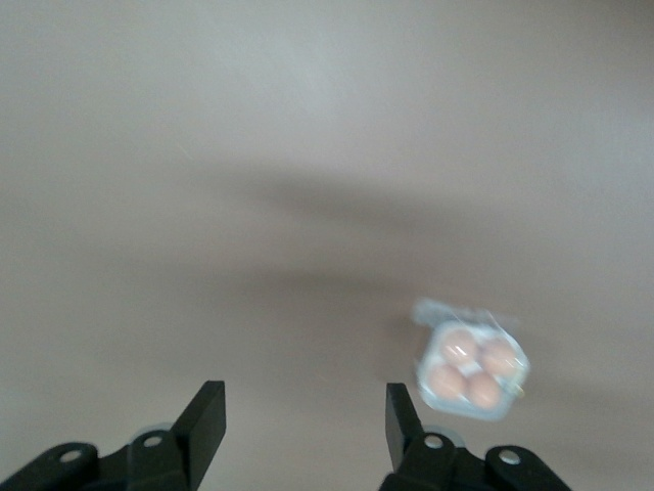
Question: Looking at the image, how far left or right of the fingertips is the brown egg @ (446, 381)?
Answer: Right by 14.5 centimeters

Question: Along the gripper's forward direction, how far do the fingertips have left to the brown egg @ (446, 381)?
Answer: 28.8 centimeters

